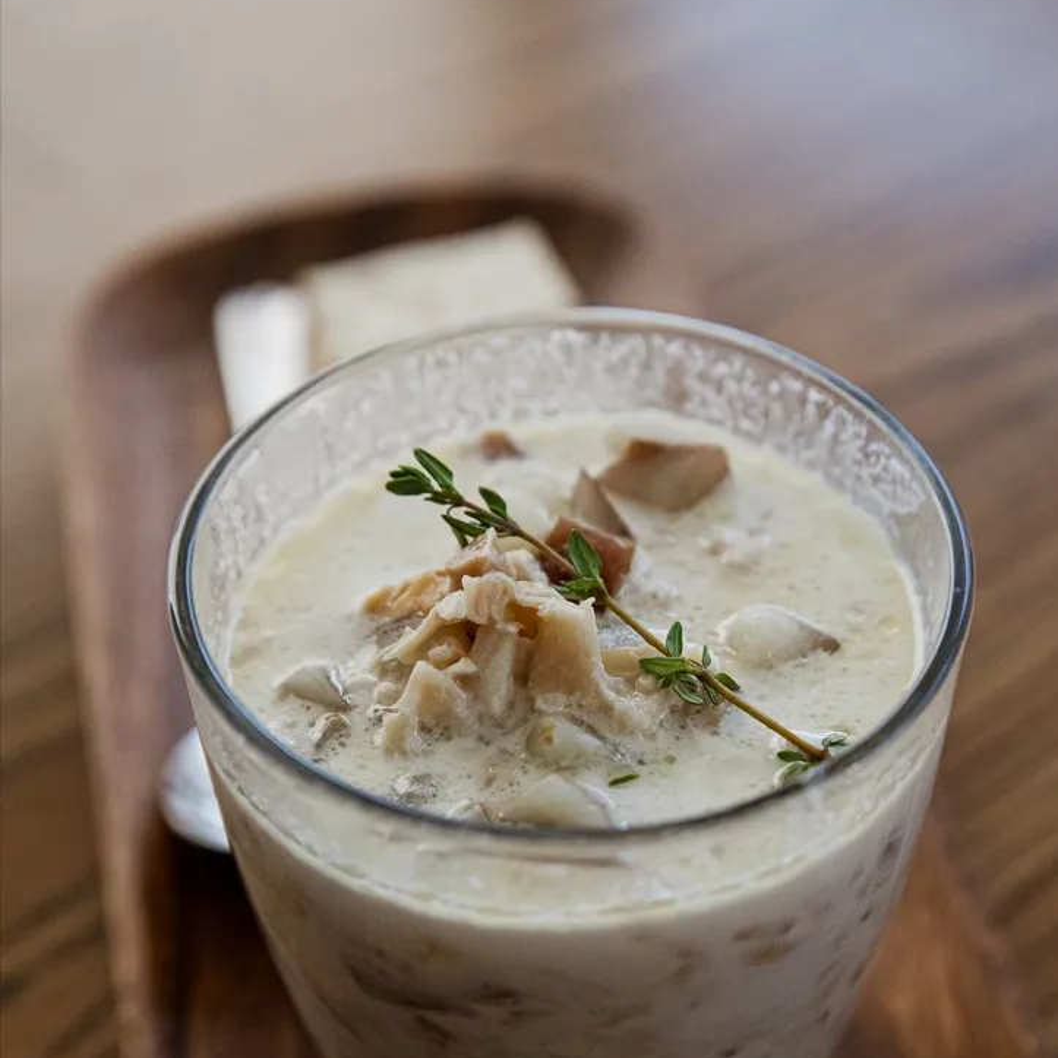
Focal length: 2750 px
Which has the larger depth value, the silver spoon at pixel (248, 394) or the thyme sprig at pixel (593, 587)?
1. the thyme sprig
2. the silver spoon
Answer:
2.
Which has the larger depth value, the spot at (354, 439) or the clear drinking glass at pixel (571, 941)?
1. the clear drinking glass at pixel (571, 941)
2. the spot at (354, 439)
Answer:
2.
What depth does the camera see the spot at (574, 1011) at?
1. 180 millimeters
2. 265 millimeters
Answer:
2.
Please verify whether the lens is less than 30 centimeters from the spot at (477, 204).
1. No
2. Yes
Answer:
1.
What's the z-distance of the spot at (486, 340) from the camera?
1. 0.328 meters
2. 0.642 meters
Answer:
1.
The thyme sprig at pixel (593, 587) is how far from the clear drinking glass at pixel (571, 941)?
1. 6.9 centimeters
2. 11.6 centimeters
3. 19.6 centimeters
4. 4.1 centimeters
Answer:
4.
